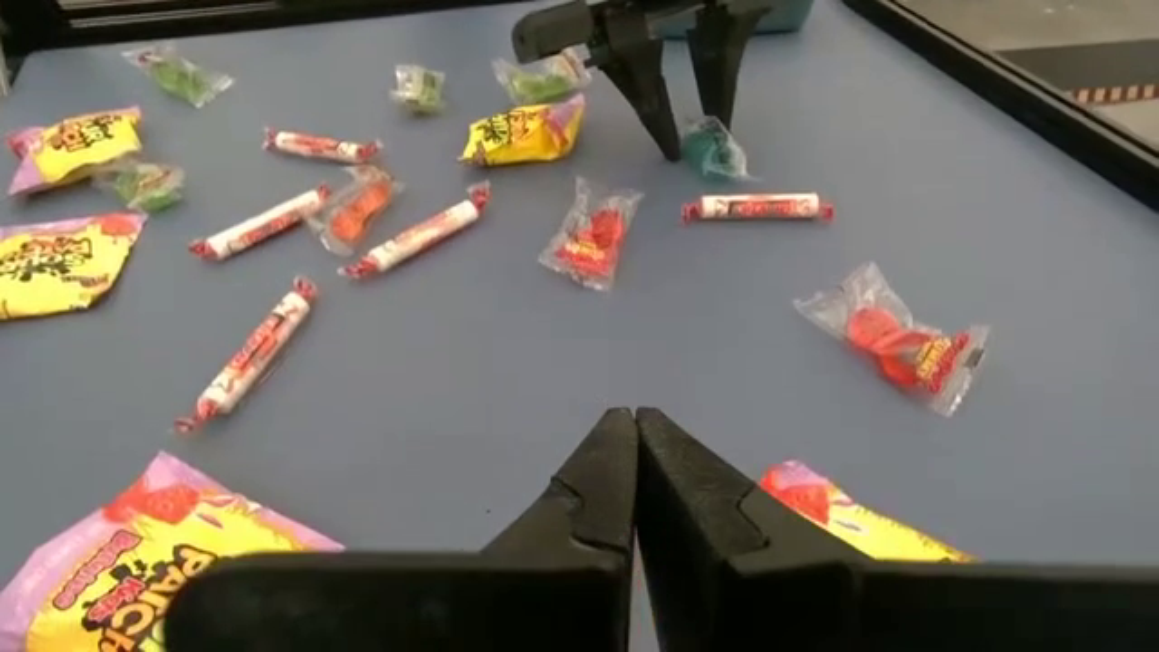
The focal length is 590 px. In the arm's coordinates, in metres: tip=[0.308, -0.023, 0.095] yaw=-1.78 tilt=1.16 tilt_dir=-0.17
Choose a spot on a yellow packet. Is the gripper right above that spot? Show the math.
Yellow packet: at (529, 134)
Where the gripper would land: (644, 625)
Offset right in the picture ~ -0.051 m
Offset up in the picture ~ 0.269 m
Picture right, in the arm's axes = (cos(yaw), sin(yaw)) = (cos(-1.78), sin(-1.78)) = (-0.208, -0.978)
Picture up, in the arm's axes = (-sin(yaw), cos(yaw)) = (0.978, -0.208)
Move = offset right * picture right + offset up * picture up = -0.051 * (-0.208, -0.978) + 0.269 * (0.978, -0.208) = (0.274, -0.006) m
Target = tip + move = (0.308, -0.023) + (0.274, -0.006) = (0.582, -0.029) m
Distance to move = sqrt(0.274**2 + (-0.006)**2) = 0.274 m
Lined up (within 0.02 m)? 0.274 >= 0.02, so no
